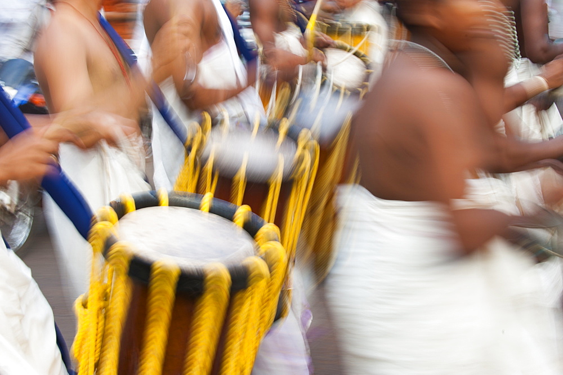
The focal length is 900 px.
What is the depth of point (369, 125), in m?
1.382
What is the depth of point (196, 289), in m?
1.236
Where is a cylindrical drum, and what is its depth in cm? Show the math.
Position in the image: (178, 286)
Opposite edges: (78, 328), (281, 245)
Apparent size = sqrt((281 - 78)^2 + (328 - 245)^2) = 219 px
Physical size ≈ 31.0 cm
Depth = focal length * physical size / apparent size = 900 * 31.0 / 219 = 127.4 cm
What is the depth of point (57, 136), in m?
1.415
